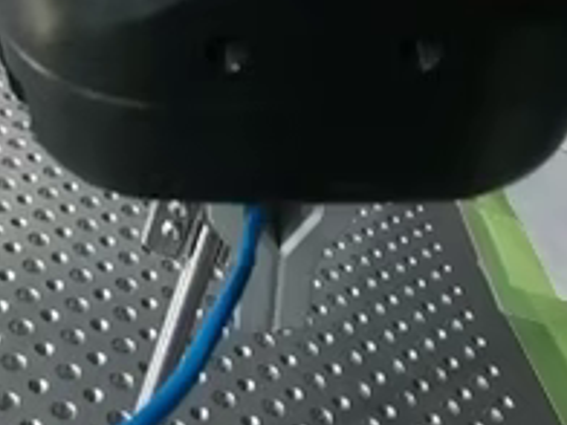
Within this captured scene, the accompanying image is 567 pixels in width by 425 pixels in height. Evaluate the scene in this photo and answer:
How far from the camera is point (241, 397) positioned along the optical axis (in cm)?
33.4

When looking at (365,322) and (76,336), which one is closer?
(76,336)

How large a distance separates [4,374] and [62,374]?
2.2 cm

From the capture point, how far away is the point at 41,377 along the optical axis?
30.8cm

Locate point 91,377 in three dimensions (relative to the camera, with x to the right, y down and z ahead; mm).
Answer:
(-71, 61, 316)

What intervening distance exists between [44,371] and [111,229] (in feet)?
0.34

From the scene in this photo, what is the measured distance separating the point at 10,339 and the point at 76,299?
0.04m

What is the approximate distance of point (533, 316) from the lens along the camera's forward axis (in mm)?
462

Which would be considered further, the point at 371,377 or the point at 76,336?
the point at 371,377

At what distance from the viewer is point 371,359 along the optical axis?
383 mm

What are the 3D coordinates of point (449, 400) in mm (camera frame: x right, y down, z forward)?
(71, 80, 377)

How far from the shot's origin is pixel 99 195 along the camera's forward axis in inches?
16.61

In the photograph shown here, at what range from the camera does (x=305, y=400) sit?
0.35 metres

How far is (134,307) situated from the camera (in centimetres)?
35.8

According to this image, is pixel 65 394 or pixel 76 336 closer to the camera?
pixel 65 394

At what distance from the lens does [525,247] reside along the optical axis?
0.53 metres

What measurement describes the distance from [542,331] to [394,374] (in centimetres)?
10.8
